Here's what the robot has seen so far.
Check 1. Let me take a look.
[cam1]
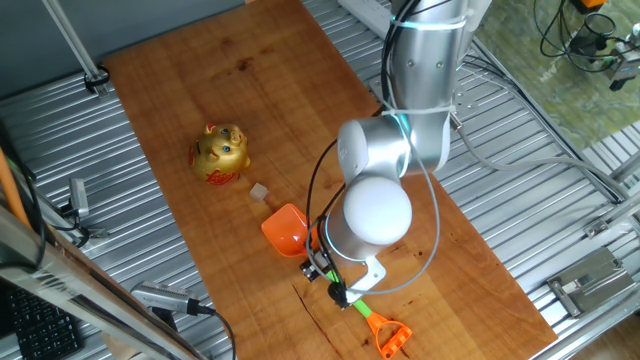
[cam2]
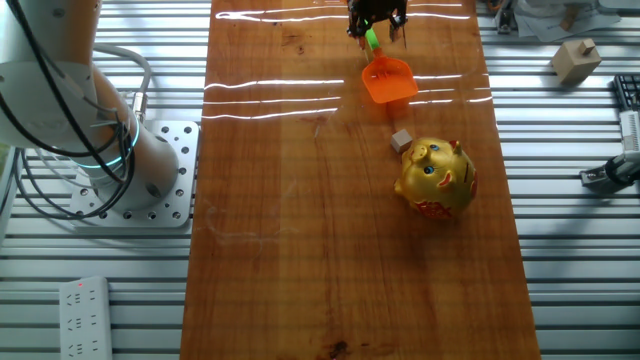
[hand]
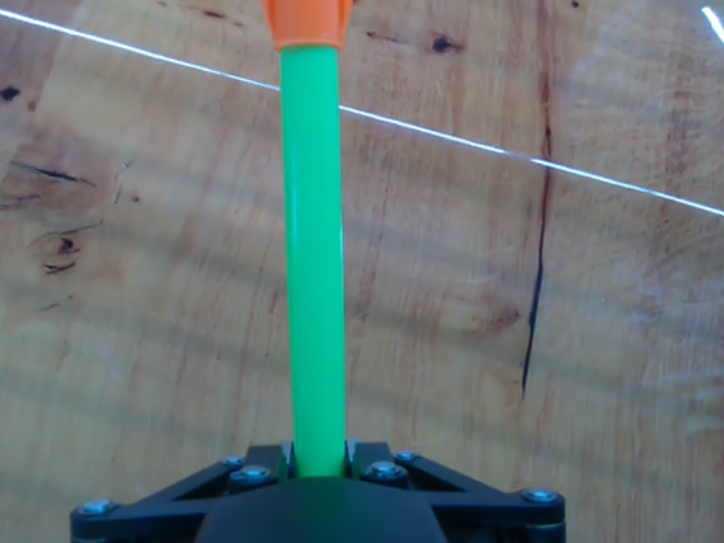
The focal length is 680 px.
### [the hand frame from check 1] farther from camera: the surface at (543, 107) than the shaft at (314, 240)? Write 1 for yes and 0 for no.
1

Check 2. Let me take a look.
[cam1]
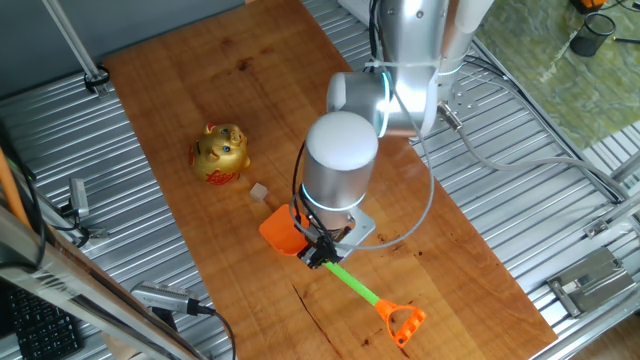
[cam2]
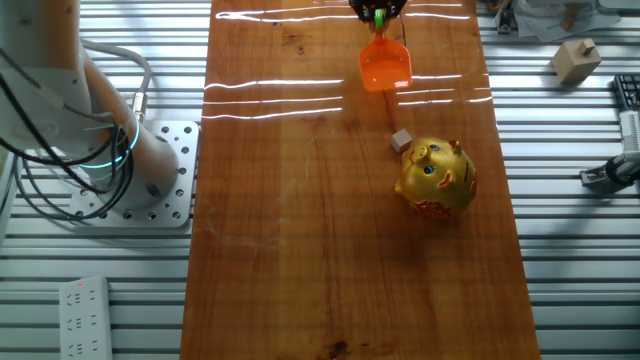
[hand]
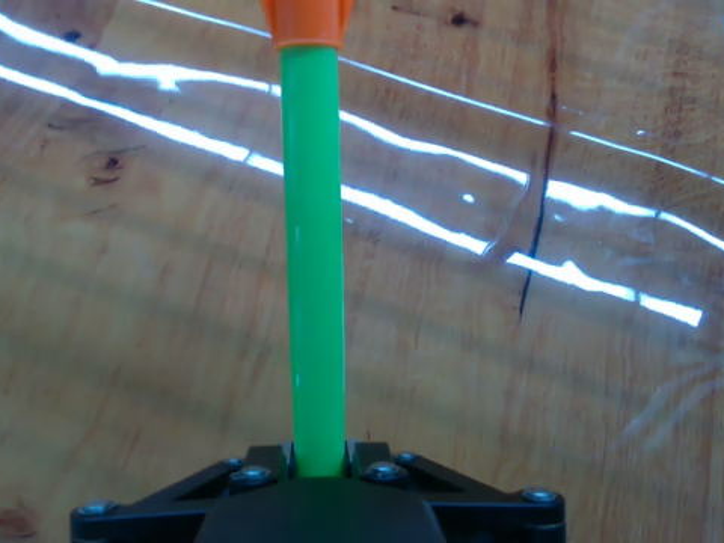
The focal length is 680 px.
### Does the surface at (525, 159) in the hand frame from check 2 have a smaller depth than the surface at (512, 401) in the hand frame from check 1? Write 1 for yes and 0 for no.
0

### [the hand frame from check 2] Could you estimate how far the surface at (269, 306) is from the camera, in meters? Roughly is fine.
0.34 metres.

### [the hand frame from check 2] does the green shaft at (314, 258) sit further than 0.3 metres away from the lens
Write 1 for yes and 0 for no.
0

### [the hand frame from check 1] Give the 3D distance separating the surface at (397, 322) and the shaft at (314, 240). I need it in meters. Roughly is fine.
0.20 metres.

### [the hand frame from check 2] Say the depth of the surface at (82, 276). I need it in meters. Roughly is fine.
0.33 metres.

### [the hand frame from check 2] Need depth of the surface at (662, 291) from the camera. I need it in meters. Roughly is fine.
0.37 metres.

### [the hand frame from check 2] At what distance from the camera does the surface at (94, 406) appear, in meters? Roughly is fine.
0.31 metres.

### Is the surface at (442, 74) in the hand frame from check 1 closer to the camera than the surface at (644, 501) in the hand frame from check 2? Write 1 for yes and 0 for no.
0

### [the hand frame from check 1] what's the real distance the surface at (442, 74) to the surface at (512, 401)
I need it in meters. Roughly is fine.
0.18 metres.

